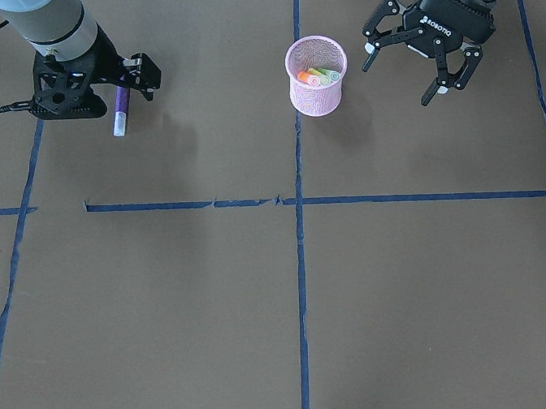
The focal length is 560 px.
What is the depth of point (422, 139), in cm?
88.4
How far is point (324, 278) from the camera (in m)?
0.787
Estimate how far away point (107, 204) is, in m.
0.821
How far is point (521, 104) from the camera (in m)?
0.918
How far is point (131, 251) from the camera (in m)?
0.791
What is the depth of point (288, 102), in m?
0.894
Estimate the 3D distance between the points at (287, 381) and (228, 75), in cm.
47.2
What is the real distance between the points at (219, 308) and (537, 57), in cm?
65.5
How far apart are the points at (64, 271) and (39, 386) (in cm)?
14.6
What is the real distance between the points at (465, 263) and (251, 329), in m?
0.314
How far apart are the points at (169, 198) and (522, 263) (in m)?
0.524
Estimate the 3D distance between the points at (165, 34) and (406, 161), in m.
0.455
